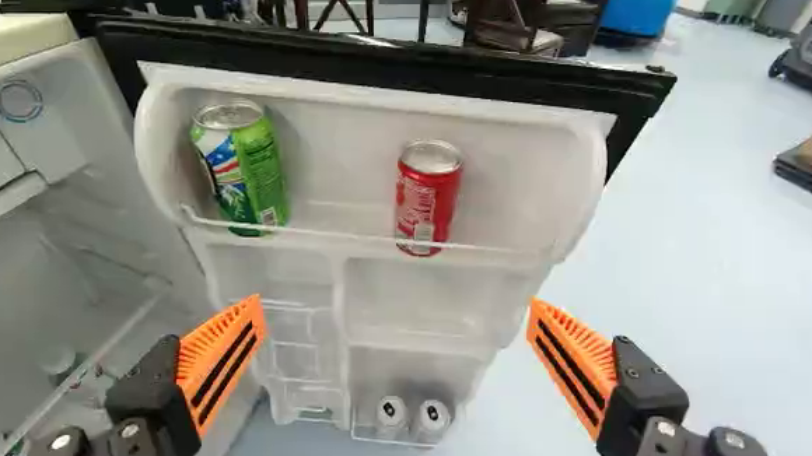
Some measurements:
Operator: Suppose a tracker confused the two and placed the swung-out fridge door at [422, 307] at the green can at [248, 165]'s location. In the image, is its error toward the left or right?
Robot: left
Operator: Pushing the swung-out fridge door at [422, 307] away from the green can at [248, 165]: right or left, camera view?
Robot: right
Operator: In a nearest-first ordering of the swung-out fridge door at [422, 307] and the red can at [427, 196] by distance from the camera, would placing the red can at [427, 196] second be wrong or correct?
Robot: wrong
Operator: Lowering the maximum range of a depth filter until one of the swung-out fridge door at [422, 307] or the red can at [427, 196] is dropped, which goes first?
Robot: the swung-out fridge door
Operator: If the image were displayed upside down on a monitor, which of the red can at [427, 196] or the swung-out fridge door at [422, 307] would a viewer see further down the screen?
Robot: the red can
